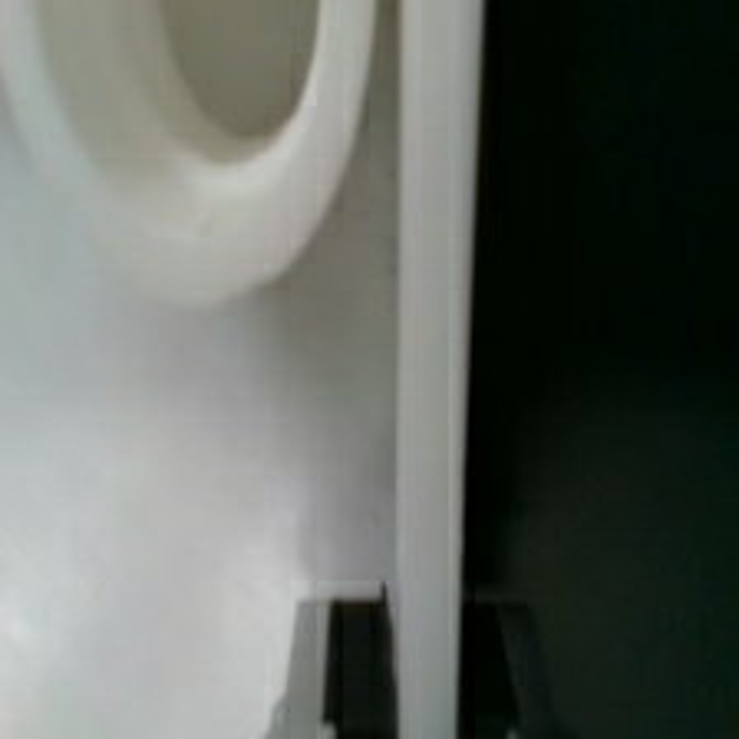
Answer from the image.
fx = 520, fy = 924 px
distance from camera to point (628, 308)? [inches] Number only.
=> 3.1
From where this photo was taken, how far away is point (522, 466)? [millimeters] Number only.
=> 86
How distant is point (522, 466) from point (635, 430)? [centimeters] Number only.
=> 1.7
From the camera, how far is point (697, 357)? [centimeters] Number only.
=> 7.9
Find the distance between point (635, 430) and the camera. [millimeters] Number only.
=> 83
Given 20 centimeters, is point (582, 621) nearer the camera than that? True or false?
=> True
